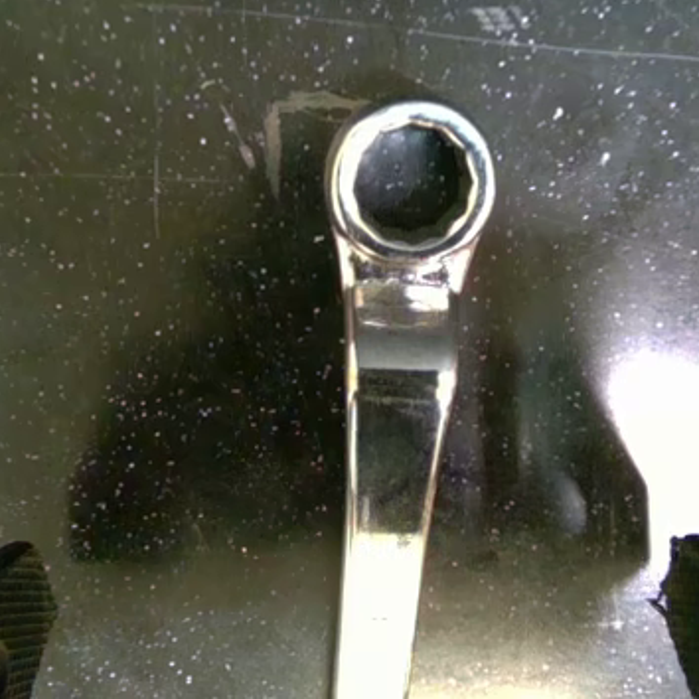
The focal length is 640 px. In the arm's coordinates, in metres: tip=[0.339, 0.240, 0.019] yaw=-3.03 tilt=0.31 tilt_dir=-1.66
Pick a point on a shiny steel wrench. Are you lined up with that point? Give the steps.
Shiny steel wrench: pixel (391, 443)
Where the gripper would land: (343, 580)
Gap right in the picture ~ 0.007 m
Gap up in the picture ~ 0.023 m
Picture right, in the arm's axes = (cos(yaw), sin(yaw)) = (cos(-3.03), sin(-3.03)) = (-0.994, -0.111)
Picture up, in the arm's axes = (-sin(yaw), cos(yaw)) = (0.111, -0.994)
Move = gap right * picture right + gap up * picture up = 0.007 * (-0.994, -0.111) + 0.023 * (0.111, -0.994) = (-0.004, -0.024) m
Target = tip + move = (0.339, 0.240) + (-0.004, -0.024) = (0.335, 0.216) m
Distance to move = sqrt((-0.004)**2 + (-0.024)**2) = 0.024 m
Lined up (within 0.02 m)? 0.024 >= 0.02, so no
